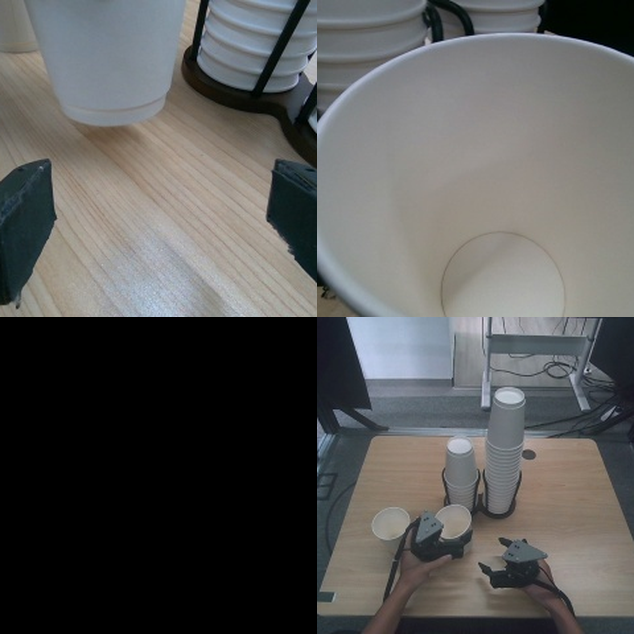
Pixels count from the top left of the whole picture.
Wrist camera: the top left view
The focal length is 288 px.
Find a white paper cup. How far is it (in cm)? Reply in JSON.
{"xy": [107, 53], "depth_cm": 12.4}
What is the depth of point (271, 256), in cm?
13.8
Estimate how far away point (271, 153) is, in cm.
19.0
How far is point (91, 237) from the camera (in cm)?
13.7
